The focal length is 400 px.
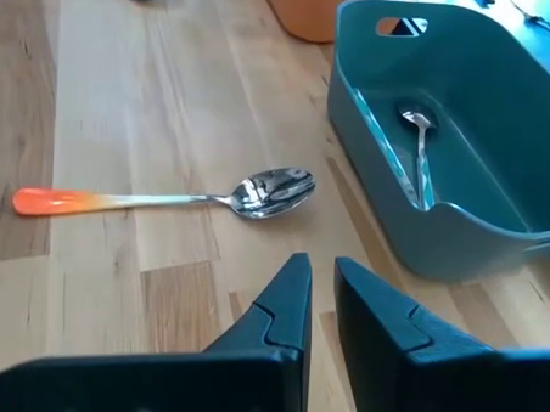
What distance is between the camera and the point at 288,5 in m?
0.354

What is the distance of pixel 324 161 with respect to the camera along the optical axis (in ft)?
0.949

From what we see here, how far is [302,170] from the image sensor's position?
0.248 meters

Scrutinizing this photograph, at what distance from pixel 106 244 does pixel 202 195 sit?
0.062 metres

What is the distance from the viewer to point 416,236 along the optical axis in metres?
0.216

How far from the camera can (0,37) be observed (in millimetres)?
304

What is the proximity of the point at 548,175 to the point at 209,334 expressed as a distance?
0.249 m

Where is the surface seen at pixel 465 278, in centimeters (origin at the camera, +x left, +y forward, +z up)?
(-11.8, 23.9, -4.5)

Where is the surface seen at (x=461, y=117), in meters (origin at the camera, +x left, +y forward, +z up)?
(-0.160, 0.330, 0.076)

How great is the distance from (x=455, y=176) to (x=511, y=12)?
3017mm

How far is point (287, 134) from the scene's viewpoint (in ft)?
0.979

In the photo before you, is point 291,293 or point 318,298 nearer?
point 291,293

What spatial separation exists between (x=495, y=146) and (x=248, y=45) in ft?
0.745

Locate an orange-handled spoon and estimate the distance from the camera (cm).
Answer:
(167, 197), 24.6 cm

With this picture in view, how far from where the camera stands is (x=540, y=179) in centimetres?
27.1

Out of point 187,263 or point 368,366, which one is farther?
point 187,263

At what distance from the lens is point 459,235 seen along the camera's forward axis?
186 mm

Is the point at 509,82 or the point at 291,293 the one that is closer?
the point at 291,293
